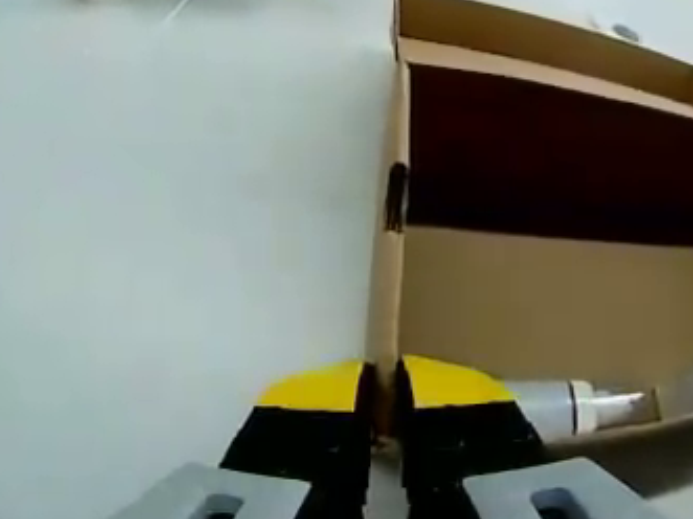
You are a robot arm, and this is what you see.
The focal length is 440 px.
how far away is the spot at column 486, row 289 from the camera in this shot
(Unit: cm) Roughly 21.8 centimetres.
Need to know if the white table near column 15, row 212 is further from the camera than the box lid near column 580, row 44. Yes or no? No
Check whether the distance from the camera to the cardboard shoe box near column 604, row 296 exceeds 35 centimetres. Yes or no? No
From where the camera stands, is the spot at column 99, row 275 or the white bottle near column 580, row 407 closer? It's the white bottle near column 580, row 407.
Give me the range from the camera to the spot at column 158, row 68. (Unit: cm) I'd estimate 30.9 centimetres.
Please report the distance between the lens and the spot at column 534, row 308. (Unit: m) 0.213 metres.
